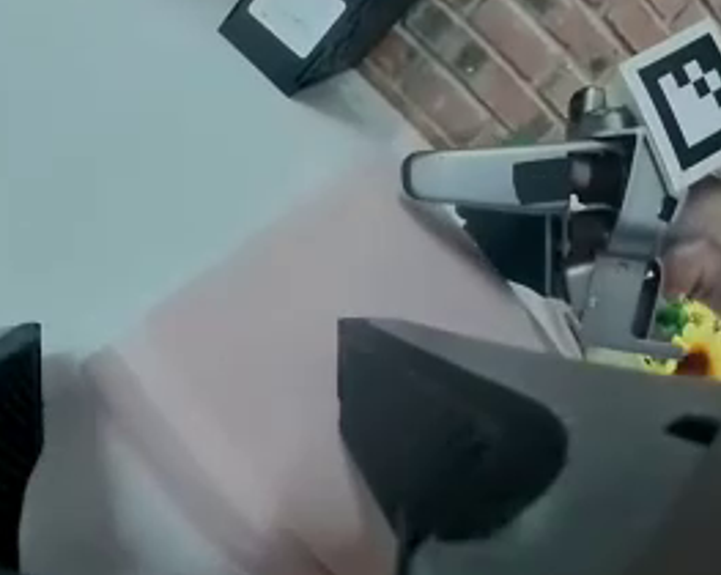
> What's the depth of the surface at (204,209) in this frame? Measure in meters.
Roughly 0.180 meters from the viewpoint.
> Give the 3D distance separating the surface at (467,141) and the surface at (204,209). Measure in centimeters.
Roughly 44.9 centimeters.
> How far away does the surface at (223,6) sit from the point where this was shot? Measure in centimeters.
Its depth is about 31.8 centimeters.
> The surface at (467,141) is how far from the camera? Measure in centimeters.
Roughly 54.5 centimeters from the viewpoint.
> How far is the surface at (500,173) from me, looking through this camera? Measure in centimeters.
20.3 centimeters from the camera.
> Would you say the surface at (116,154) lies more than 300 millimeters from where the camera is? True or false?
false
